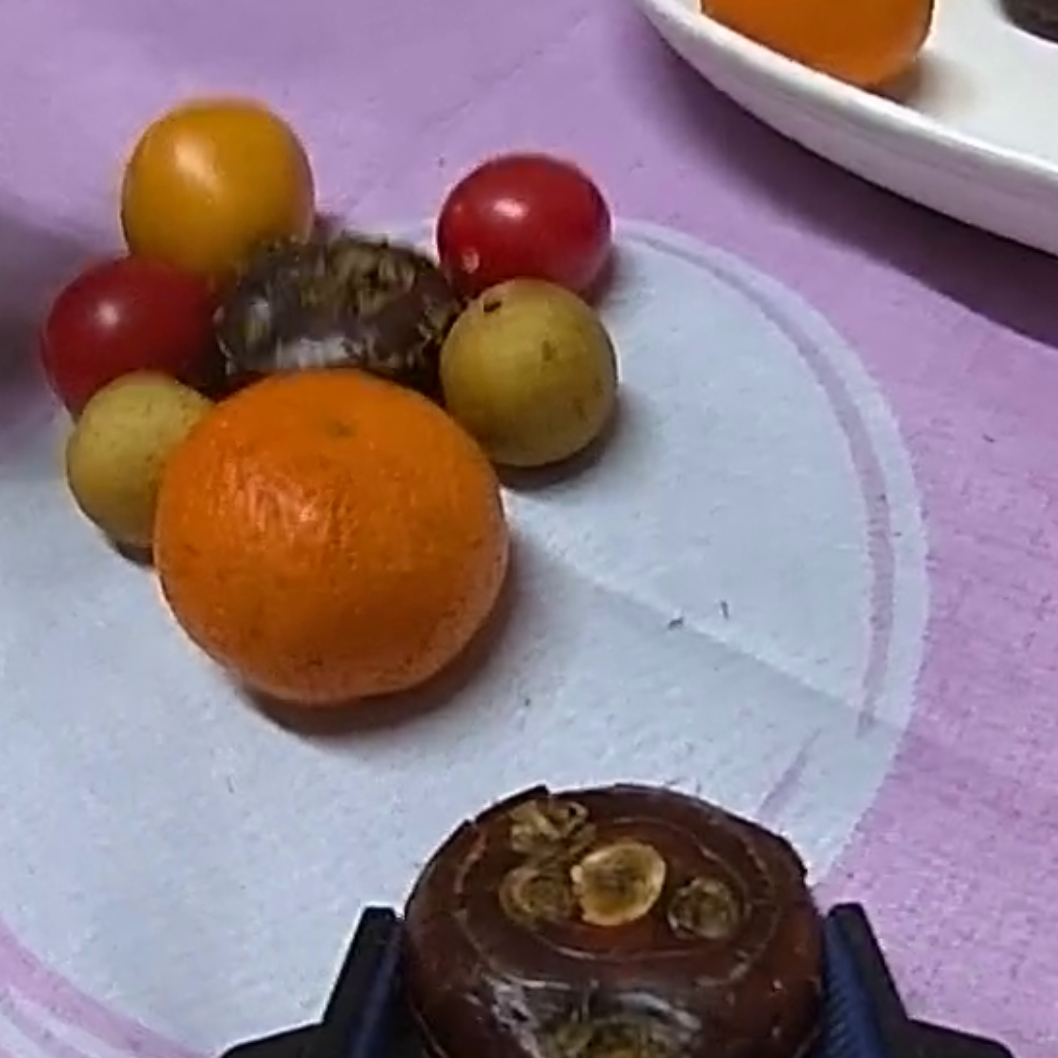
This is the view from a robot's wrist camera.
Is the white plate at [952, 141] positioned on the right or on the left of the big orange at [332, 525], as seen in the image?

right

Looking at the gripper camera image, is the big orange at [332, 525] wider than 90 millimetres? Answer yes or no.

no

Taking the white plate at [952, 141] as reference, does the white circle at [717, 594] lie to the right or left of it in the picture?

left

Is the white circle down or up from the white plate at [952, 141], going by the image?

down

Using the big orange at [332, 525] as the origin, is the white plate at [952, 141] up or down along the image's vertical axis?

up

